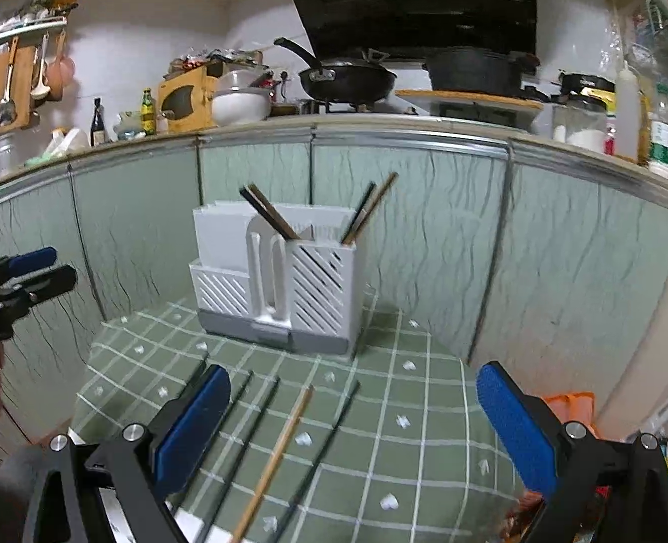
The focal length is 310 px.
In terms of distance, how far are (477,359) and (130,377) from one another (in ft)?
2.331

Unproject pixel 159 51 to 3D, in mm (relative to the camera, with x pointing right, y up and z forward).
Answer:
(-866, 1074, 1036)

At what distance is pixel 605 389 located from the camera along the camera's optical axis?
50.2 cm

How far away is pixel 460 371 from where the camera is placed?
373 millimetres

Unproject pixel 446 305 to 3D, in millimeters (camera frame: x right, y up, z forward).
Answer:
(258, -78, 676)

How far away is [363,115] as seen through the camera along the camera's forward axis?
0.635 m

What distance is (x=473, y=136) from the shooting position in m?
0.516

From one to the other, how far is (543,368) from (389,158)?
0.602 m

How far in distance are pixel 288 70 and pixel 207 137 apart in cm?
68.0

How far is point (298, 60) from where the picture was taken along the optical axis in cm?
119.6

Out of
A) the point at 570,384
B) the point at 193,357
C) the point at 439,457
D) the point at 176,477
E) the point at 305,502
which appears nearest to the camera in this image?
the point at 176,477

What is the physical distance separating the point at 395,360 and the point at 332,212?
216mm

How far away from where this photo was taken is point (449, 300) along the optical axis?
666 millimetres

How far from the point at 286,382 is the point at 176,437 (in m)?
0.307

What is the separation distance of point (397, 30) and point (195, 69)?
83.4cm

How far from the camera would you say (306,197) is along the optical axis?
29.95 inches

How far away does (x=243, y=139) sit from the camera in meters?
0.791

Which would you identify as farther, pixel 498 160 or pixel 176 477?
pixel 498 160

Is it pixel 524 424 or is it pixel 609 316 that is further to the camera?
pixel 609 316

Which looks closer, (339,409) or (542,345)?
(339,409)

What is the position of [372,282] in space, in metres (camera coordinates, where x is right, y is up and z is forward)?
(0.095, -0.027, 0.755)

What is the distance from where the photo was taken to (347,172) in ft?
2.239

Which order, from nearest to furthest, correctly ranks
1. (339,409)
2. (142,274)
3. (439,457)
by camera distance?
(439,457) < (339,409) < (142,274)
